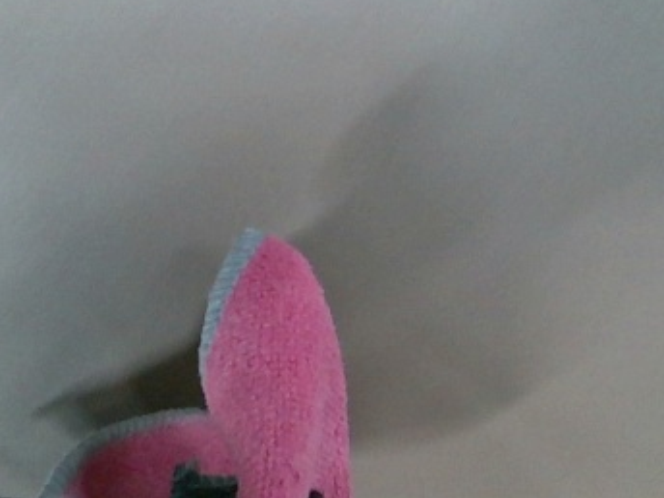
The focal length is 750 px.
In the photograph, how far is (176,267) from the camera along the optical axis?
0.766 feet

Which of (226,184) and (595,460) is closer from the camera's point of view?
(226,184)

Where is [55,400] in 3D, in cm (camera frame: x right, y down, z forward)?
(-9.2, 5.0, 24.7)

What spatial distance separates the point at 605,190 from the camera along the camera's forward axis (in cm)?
23.3

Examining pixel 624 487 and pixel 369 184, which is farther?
pixel 624 487

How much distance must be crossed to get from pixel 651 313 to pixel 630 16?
9.8 centimetres

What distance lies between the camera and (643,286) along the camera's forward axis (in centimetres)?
24.6

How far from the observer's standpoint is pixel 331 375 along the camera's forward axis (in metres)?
0.160

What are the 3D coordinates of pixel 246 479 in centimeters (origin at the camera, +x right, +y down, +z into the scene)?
(-1.6, 4.3, 13.9)

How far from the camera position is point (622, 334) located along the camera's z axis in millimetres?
253

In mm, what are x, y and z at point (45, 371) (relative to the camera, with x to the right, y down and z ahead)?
(-94, 40, 243)

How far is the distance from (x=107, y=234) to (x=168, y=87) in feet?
0.162

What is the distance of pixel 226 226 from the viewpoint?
230 millimetres

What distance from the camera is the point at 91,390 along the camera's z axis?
24.6 cm

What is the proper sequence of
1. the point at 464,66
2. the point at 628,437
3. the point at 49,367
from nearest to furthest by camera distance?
the point at 464,66 → the point at 49,367 → the point at 628,437

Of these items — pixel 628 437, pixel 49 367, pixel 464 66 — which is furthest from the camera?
pixel 628 437

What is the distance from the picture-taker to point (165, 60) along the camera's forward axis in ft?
0.690

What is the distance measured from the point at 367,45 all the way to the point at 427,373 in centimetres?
11.0

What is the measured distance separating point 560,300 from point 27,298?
6.75 inches

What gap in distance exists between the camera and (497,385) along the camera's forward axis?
257 millimetres

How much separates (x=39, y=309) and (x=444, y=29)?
0.151 meters

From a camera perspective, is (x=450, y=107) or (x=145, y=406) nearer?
(x=450, y=107)

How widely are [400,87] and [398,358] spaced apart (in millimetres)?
89
